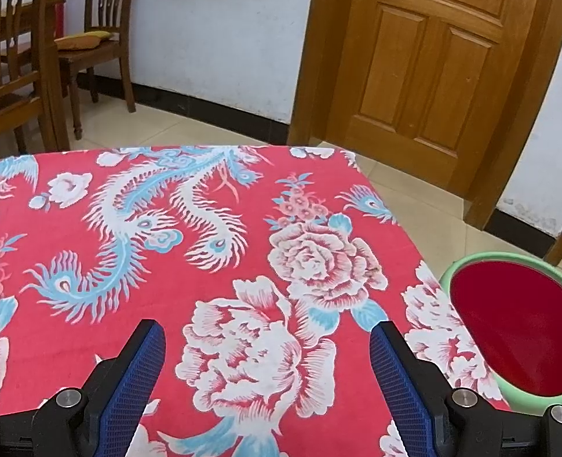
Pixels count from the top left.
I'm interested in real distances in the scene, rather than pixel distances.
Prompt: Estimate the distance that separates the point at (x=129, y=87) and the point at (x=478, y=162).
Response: About 1.82 m.

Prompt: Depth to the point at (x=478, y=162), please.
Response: 1.47 m.

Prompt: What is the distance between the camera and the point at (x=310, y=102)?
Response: The point at (x=310, y=102) sits about 1.49 m away.

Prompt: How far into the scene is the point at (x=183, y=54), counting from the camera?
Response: 1.62 m or so.

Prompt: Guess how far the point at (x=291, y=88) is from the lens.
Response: Depth: 1.51 m.

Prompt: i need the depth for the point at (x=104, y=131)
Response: 1.63 m, roughly.

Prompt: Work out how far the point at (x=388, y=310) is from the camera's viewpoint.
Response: That's 0.31 m.

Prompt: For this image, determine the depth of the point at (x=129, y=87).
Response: The point at (x=129, y=87) sits about 1.72 m away.

